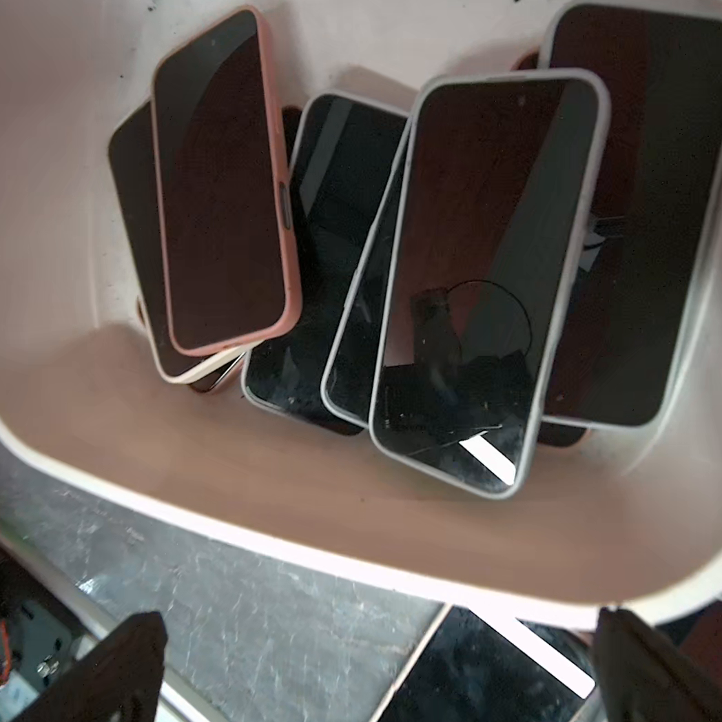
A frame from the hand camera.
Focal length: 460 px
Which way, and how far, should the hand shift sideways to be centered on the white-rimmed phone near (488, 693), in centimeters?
right: 6.0
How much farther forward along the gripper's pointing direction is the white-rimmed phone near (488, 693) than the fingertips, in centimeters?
8.7
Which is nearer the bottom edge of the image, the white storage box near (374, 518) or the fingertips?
the fingertips
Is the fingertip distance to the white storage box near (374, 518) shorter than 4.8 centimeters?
no
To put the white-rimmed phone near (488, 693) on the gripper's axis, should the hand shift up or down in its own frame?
down
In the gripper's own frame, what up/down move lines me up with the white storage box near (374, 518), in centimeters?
down: 5.1
